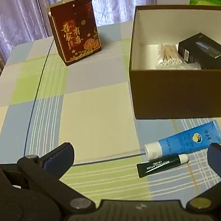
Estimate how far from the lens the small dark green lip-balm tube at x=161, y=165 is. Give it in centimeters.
Somewhere near 30.9 cm.
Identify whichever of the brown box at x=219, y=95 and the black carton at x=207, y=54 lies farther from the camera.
Probably the black carton.
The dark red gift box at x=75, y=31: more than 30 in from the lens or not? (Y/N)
N
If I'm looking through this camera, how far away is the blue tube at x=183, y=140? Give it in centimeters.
Its depth is about 31.9 cm.
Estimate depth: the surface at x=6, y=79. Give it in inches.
Somewhere near 20.8 in.
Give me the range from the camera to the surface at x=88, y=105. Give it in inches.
Roughly 16.6 in.
